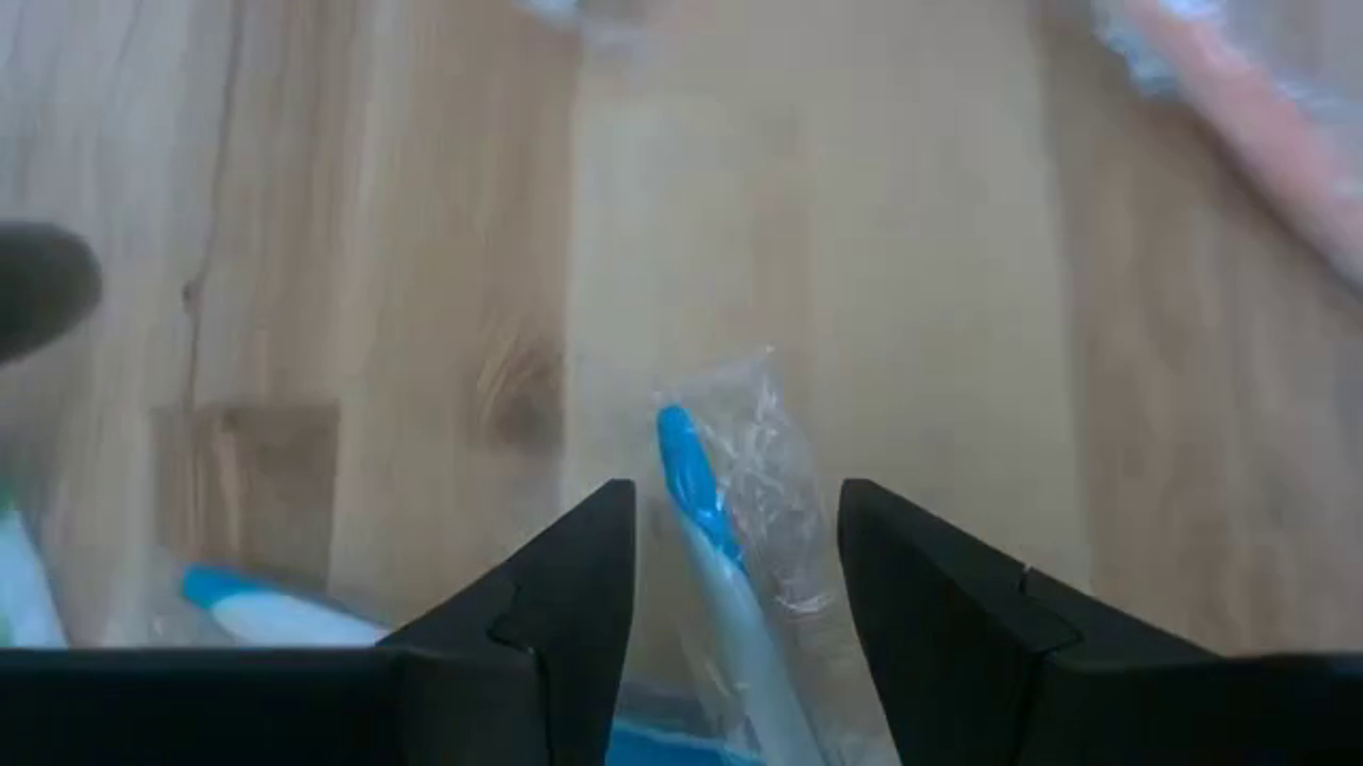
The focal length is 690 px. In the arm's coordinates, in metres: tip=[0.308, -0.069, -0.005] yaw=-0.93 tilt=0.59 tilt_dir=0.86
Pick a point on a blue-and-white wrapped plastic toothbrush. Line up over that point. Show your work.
Blue-and-white wrapped plastic toothbrush: pixel (710, 530)
Going straight down, the gripper lands at: (752, 512)
Error right in the image ~ -0.007 m
Error up in the image ~ -0.003 m
Image right, in the arm's axes = (cos(yaw), sin(yaw)) = (cos(-0.93), sin(-0.93)) = (0.598, -0.802)
Image up, in the arm's axes = (-sin(yaw), cos(yaw)) = (0.802, 0.598)
Move = error right * image right + error up * image up = -0.007 * (0.598, -0.802) + (-0.003) * (0.802, 0.598) = (-0.007, 0.004) m
Goal = tip + move = (0.308, -0.069) + (-0.007, 0.004) = (0.301, -0.065) m
Length of the move = sqrt((-0.007)**2 + 0.004**2) = 0.008 m
Lined up to begin with (within 0.02 m)? 0.008 < 0.02, so yes
